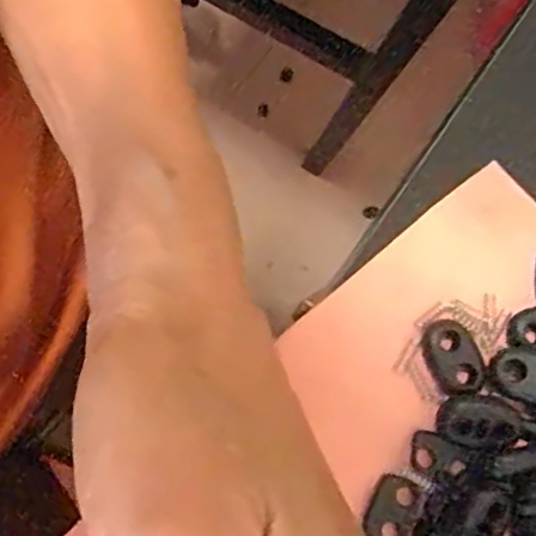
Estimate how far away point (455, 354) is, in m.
0.200
